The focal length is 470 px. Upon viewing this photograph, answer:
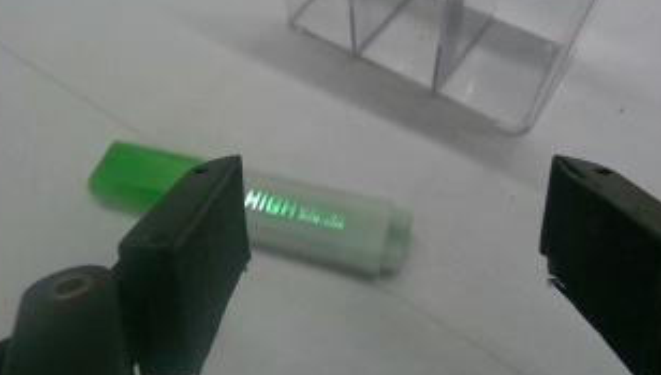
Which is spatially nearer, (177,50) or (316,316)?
(316,316)

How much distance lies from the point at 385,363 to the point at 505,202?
7.4cm

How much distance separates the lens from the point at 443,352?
15.2 centimetres

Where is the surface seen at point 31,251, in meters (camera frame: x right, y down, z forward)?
(-0.113, 0.024, 0.183)

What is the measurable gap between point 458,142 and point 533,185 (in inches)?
1.33

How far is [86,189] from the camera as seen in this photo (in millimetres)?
194

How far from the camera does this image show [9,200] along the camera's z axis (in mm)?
195

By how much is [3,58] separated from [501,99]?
241mm

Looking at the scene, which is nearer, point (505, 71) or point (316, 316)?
point (316, 316)

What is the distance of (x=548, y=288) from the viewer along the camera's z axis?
0.16m

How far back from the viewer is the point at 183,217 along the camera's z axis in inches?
2.99

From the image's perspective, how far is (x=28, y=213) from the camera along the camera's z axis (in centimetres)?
19.1

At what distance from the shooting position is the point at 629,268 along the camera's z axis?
73mm

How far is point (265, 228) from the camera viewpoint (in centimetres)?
16.6

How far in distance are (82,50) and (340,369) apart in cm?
19.6

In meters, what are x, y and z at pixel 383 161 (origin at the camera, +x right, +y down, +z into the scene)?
(0.021, -0.011, 0.188)

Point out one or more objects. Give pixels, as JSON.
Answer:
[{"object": "highlighter", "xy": [254, 211]}]

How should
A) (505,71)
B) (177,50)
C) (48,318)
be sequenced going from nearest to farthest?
(48,318)
(505,71)
(177,50)
